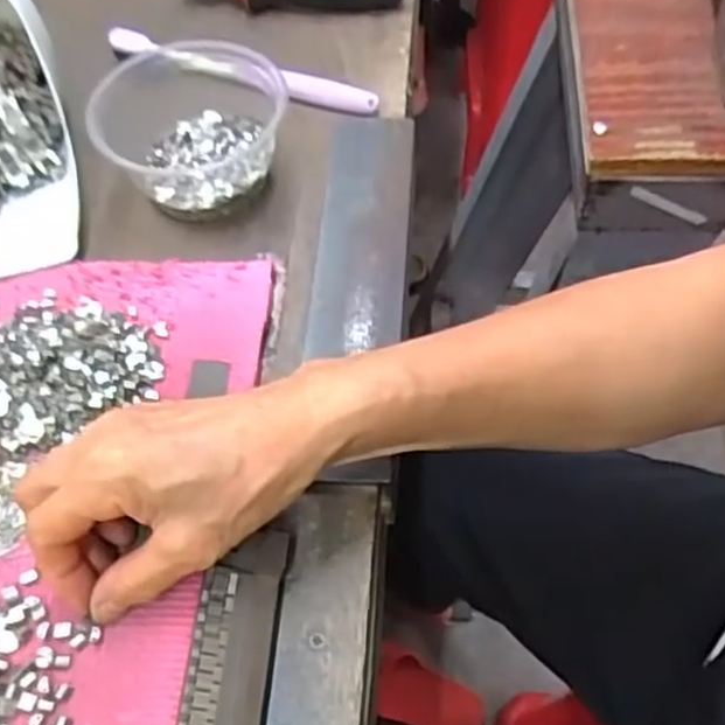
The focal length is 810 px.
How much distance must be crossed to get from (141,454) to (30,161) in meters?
0.262

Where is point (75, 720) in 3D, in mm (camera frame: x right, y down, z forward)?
(-114, 142, 311)

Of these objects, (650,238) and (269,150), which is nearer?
(269,150)

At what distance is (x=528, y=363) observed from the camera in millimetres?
336

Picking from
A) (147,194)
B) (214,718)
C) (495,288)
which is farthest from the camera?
(495,288)

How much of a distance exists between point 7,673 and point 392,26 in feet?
1.504

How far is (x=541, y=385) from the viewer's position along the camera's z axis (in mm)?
336

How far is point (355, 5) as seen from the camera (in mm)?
578

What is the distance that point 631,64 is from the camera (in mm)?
591

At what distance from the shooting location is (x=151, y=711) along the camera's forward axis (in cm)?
31.3

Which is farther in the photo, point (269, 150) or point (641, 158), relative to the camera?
point (641, 158)

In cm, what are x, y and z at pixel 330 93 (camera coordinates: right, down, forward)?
(-1.9, -16.5, 52.4)

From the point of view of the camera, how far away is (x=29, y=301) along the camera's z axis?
1.427 ft

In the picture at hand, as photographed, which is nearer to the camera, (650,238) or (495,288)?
(650,238)

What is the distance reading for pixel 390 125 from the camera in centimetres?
50.6

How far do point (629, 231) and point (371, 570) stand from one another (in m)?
0.354

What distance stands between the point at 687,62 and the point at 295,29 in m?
0.274

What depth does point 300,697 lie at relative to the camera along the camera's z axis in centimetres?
32.3

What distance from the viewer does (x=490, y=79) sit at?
56.80 inches

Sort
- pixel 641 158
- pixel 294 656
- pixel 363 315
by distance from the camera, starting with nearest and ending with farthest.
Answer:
pixel 294 656 < pixel 363 315 < pixel 641 158

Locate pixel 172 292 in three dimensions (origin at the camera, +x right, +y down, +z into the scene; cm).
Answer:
(-10.0, -3.6, 43.6)

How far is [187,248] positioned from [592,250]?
0.987ft

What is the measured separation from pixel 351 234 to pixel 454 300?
2.260ft
